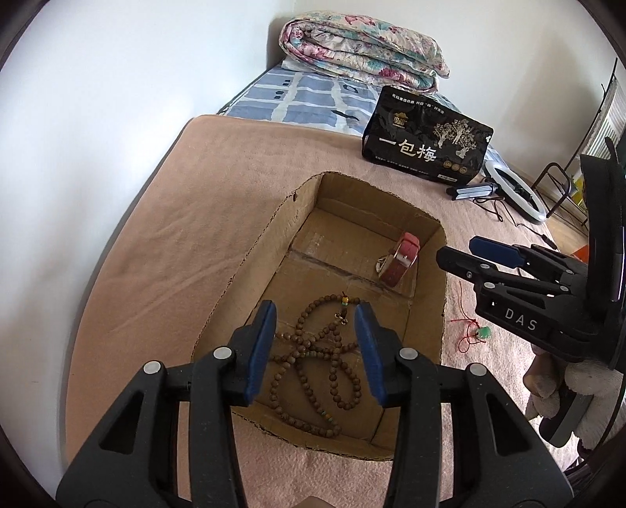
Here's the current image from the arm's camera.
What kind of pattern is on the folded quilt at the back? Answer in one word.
Floral
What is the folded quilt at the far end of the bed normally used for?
Keeping warm in bed
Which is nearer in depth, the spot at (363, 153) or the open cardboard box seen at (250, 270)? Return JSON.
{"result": "open cardboard box seen at (250, 270)"}
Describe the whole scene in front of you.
An open cardboard box holding a long string of brown beads and a red, ring-shaped item sits on a pinkish-brown cover. Behind it are a black package with white Chinese characters and a folded floral quilt, and a second black gripper held by a gloved hand is on the right. Your own black jaws with blue tips reach in from the bottom.
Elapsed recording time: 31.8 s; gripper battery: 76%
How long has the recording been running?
31.8 s
